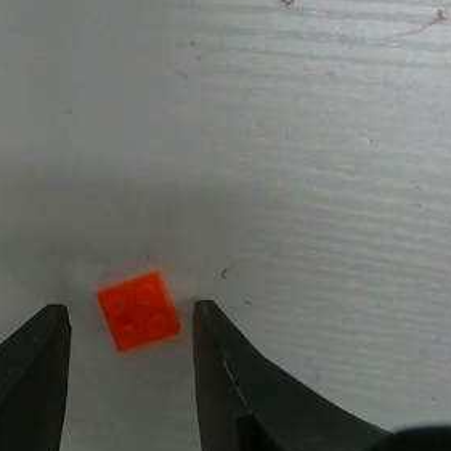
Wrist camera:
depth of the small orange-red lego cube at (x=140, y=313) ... 6 in.
